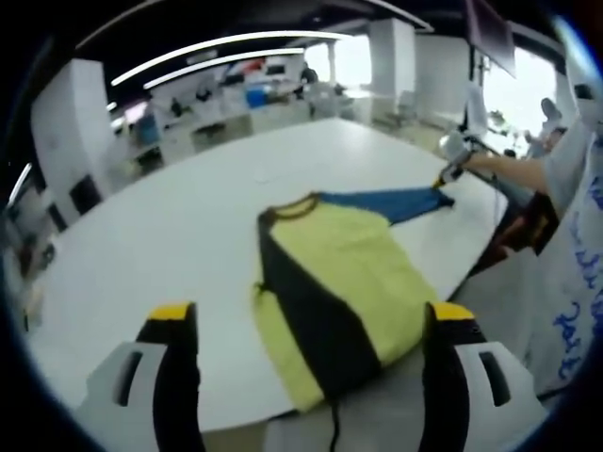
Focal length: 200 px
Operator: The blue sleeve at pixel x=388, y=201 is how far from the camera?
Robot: The depth is 1.6 ft.
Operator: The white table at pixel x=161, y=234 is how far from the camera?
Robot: The depth is 1.5 ft.
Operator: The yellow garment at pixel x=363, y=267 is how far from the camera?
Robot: The depth is 1.1 ft.
